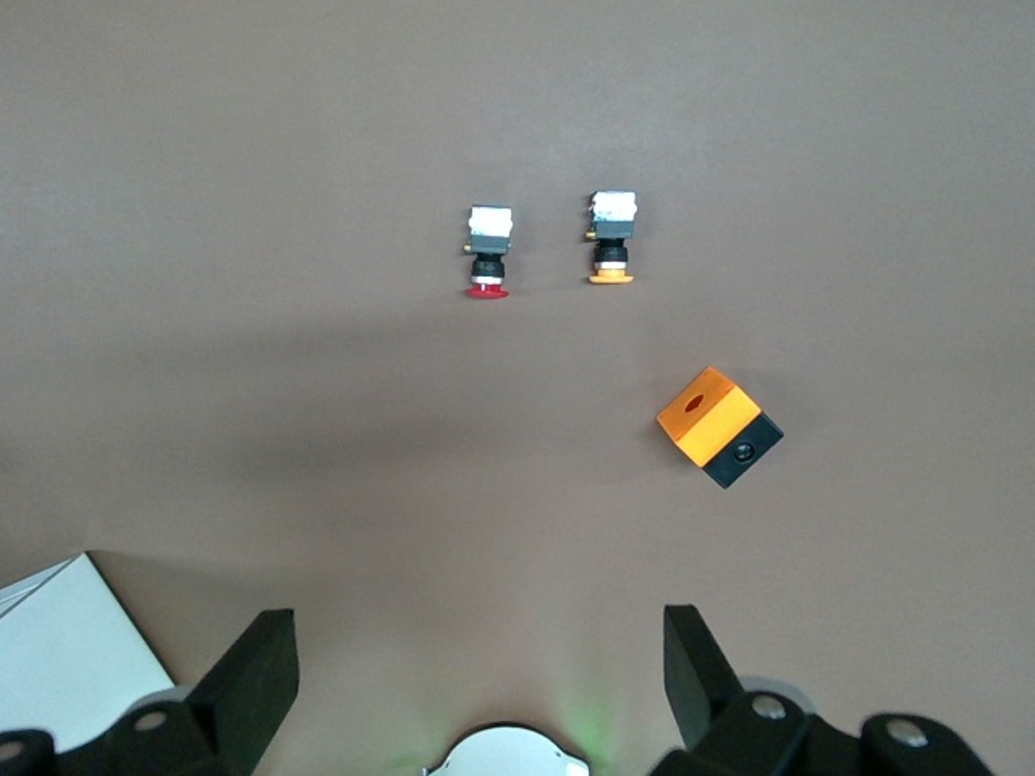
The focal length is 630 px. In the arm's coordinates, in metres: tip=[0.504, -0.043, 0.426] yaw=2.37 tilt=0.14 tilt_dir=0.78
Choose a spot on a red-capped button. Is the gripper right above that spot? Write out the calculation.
Red-capped button: at (489, 251)
Going straight down, the gripper lands at: (505, 337)
Offset right in the image ≈ -0.012 m
Offset up in the image ≈ 0.079 m
Image right, in the arm's axes = (cos(yaw), sin(yaw)) = (cos(2.37), sin(2.37)) = (-0.717, 0.697)
Image up, in the arm's axes = (-sin(yaw), cos(yaw)) = (-0.697, -0.717)
Move = offset right * image right + offset up * image up = -0.012 * (-0.717, 0.697) + 0.079 * (-0.697, -0.717) = (-0.046, -0.065) m
New position = tip + move = (0.504, -0.043) + (-0.046, -0.065) = (0.458, -0.108) m
Length of the move = sqrt((-0.046)^2 + (-0.065)^2) = 0.080 m
Lined up (within 0.02 m)? 0.080 >= 0.02, so no
